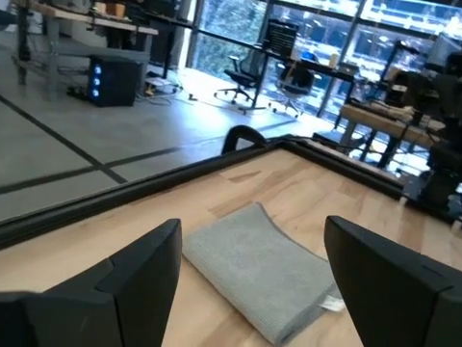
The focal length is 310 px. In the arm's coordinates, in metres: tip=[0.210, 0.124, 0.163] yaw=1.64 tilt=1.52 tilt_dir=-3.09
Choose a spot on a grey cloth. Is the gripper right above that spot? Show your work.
Grey cloth: pixel (272, 279)
Where the gripper would land: below the picture
Offset right in the picture ≈ 0.089 m
Offset up in the picture ≈ 0.175 m
Picture right, in the arm's axes = (cos(yaw), sin(yaw)) = (cos(1.64), sin(1.64)) = (-0.069, 0.998)
Picture up, in the arm's axes = (-sin(yaw), cos(yaw)) = (-0.998, -0.069)
Move = offset right × picture right + offset up × picture up = 0.089 × (-0.069, 0.998) + 0.175 × (-0.998, -0.069) = (-0.181, 0.077) m
New position = tip + move = (0.210, 0.124) + (-0.181, 0.077) = (0.029, 0.201) m
Distance to move = √((-0.181)² + 0.077²) = 0.197 m
Lined up (within 0.02 m)? 0.197 ≥ 0.02, so no
